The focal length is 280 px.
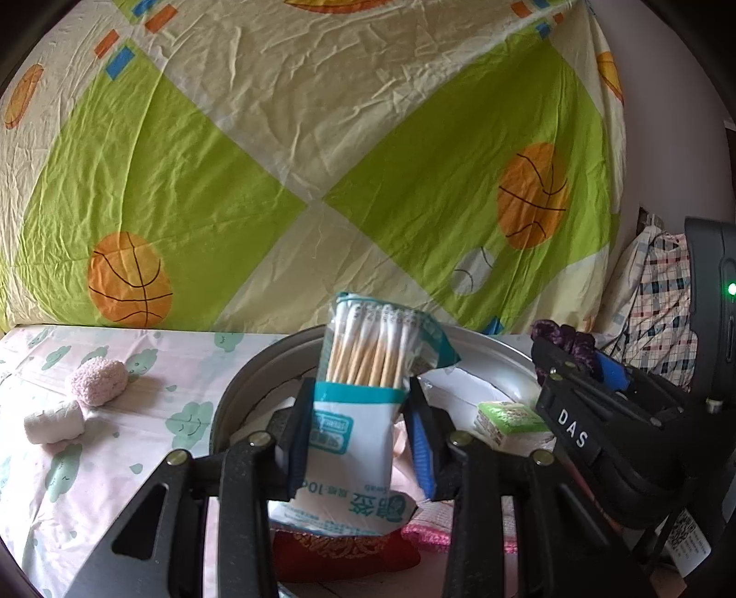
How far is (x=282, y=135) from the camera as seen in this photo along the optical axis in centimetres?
23.2

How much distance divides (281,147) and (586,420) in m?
0.309

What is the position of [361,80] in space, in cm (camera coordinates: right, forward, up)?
(0.2, 21.4, 23.9)

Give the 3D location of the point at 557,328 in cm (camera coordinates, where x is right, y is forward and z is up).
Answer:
(13.4, 15.7, -1.0)

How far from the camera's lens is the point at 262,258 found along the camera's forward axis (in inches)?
12.01

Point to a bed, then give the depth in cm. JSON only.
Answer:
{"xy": [152, 368], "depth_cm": 26.3}

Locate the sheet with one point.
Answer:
(92, 483)

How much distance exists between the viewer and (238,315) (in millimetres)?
343

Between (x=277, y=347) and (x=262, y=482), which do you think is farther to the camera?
(x=277, y=347)

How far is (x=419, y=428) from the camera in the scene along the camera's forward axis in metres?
0.089

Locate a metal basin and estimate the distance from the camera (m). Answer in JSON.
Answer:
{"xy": [239, 382], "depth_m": 0.180}

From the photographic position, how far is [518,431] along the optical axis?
0.164m

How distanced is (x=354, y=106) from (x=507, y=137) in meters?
0.205

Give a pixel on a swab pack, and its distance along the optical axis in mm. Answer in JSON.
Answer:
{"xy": [354, 414], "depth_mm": 95}

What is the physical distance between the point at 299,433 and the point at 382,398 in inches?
1.29

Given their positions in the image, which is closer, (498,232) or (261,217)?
(261,217)

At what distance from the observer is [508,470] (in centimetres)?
6.8

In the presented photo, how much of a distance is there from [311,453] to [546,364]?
143 millimetres

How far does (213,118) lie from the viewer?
20.3 cm

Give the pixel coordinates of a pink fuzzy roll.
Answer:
(98, 381)

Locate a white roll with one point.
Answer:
[54, 421]

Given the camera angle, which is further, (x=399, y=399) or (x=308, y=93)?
(x=308, y=93)

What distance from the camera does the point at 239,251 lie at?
11.47 inches
